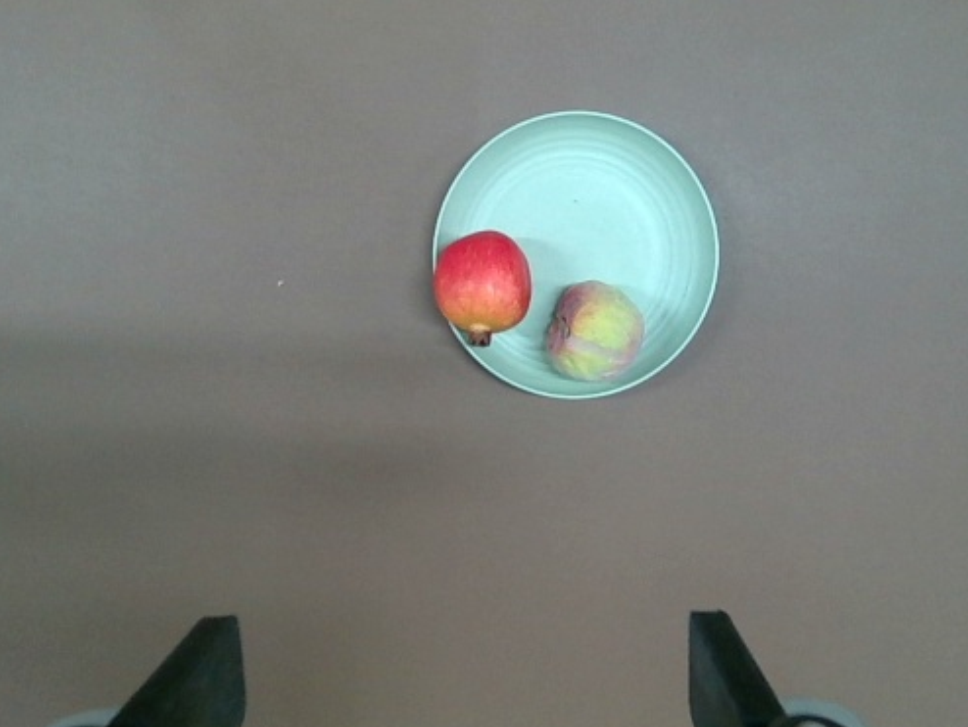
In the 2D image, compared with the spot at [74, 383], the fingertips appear lower.
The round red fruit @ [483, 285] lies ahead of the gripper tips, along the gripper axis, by 39.6 centimetres.
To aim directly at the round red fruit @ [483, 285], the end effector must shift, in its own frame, up.
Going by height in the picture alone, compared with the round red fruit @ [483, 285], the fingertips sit lower.
